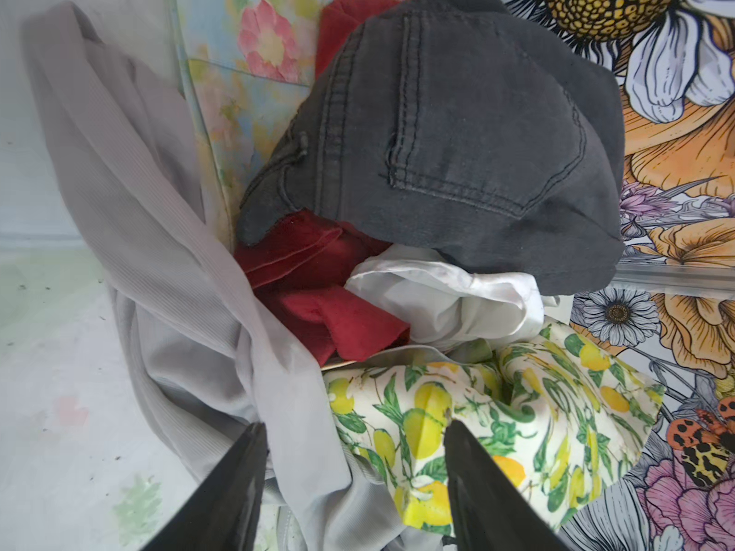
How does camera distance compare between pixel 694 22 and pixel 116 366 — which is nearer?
pixel 116 366

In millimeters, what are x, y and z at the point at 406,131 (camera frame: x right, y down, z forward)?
(18, -64, 145)

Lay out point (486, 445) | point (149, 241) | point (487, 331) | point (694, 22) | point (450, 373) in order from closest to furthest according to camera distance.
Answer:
point (149, 241) < point (486, 445) < point (450, 373) < point (487, 331) < point (694, 22)

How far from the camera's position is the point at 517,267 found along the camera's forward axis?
0.215m

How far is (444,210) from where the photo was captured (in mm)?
169

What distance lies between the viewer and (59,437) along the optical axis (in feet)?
0.483

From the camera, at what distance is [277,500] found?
0.720ft

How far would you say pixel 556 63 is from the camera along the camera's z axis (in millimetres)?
215

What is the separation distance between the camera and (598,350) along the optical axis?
10.85 inches

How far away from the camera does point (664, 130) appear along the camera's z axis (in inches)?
13.67

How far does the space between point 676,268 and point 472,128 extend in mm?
679

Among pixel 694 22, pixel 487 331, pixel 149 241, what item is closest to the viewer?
pixel 149 241

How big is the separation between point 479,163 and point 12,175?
21.8 centimetres

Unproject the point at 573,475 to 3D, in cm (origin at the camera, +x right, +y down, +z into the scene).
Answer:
(11.3, 10.3, 17.8)

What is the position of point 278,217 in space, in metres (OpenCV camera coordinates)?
(-0.043, -0.026, 0.146)

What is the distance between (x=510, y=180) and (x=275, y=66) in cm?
16.0

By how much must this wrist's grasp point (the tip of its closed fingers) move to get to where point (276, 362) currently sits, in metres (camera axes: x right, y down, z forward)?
(-0.038, -0.011, 0.047)

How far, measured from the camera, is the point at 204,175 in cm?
15.9

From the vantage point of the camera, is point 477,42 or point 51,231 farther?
point 477,42

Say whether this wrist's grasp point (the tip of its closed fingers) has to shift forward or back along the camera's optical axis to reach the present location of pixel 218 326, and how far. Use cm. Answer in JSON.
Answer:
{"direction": "forward", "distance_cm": 5.0}

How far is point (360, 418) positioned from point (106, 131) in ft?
0.566

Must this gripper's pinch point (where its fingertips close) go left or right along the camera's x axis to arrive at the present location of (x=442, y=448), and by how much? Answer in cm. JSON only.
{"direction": "right", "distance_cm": 4.0}

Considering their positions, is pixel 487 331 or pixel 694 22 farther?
pixel 694 22

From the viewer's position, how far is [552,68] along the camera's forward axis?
0.213 metres

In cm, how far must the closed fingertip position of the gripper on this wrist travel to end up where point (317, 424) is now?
9.2

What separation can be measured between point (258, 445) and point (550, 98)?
22.9 cm

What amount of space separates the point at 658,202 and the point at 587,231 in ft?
1.078
